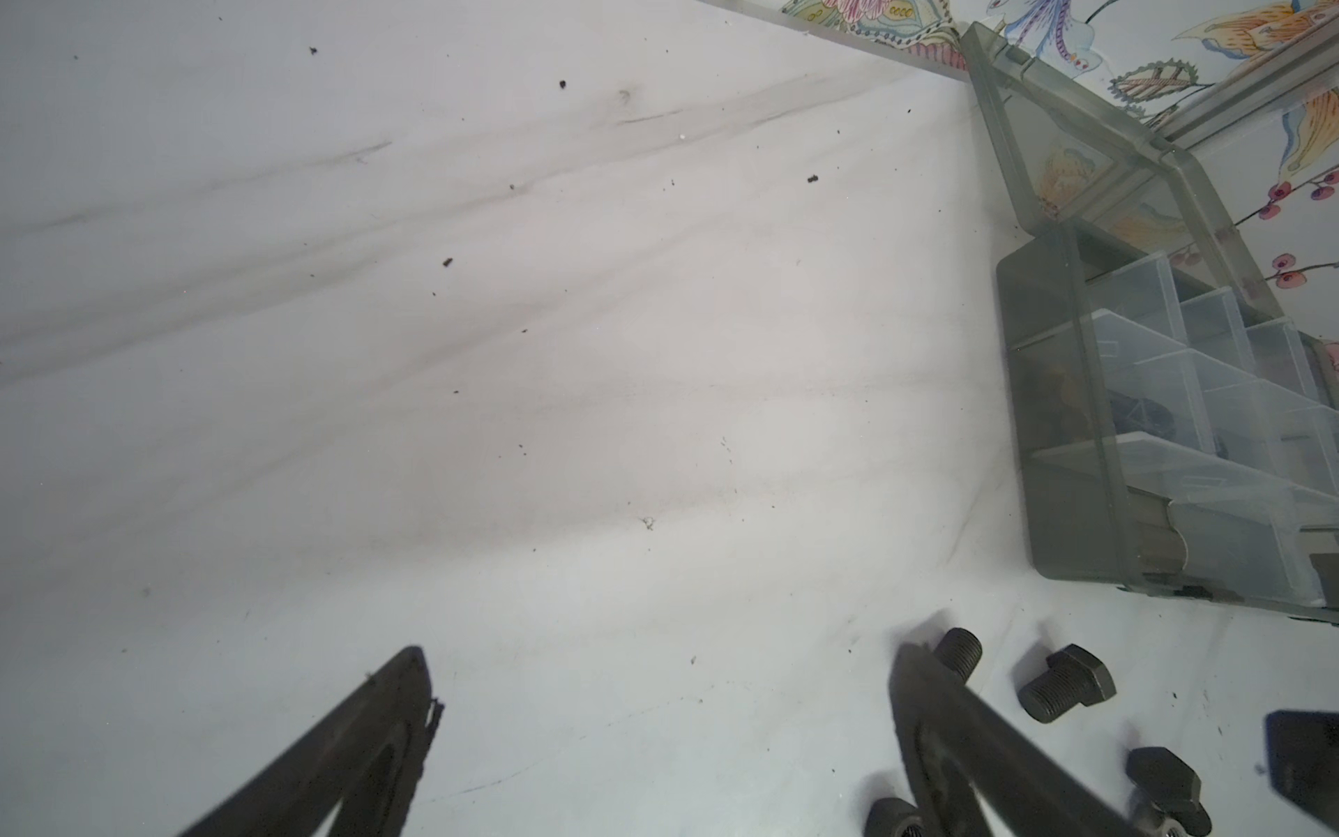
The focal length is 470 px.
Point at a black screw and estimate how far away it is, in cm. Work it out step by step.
Pixel: (1076, 681)
Endpoints: (1021, 705), (1103, 664)
Size in the image = sqrt((1103 - 1021)**2 + (705 - 664)**2) = 92 px
Real size ~ 4.3 cm
Distance = focal length * real size / size in the image = 470 * 4.3 / 92 = 22.0 cm
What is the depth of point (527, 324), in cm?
19.2
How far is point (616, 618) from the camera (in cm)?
17.6
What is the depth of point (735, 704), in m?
0.184
